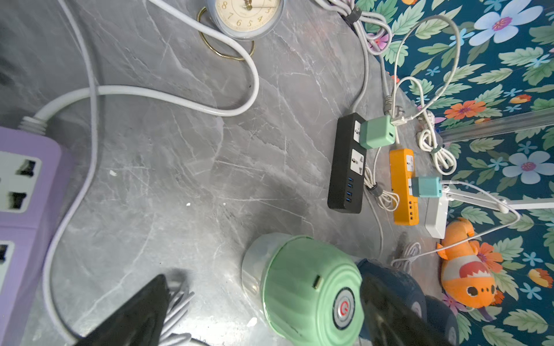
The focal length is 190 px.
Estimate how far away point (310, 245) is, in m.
0.17
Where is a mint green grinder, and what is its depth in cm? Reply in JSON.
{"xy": [301, 276], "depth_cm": 15.4}
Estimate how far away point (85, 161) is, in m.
0.16
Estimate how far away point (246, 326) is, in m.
0.23
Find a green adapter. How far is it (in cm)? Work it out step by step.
Location: (378, 132)
Edge pixels: (372, 119), (380, 146)
Size in the image = sqrt((380 - 372)**2 + (146 - 119)**2) = 28 px
Actual size ~ 4.4 cm
Distance = focal length * actual size / size in the image = 190 * 4.4 / 28 = 29.9 cm
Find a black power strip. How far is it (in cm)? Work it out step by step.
Location: (345, 196)
Edge pixels: (343, 212), (353, 113)
Size in the image = sqrt((353 - 343)**2 + (212 - 113)**2) = 100 px
Actual size ~ 15.9 cm
Distance = focal length * actual size / size in the image = 190 * 15.9 / 100 = 30.2 cm
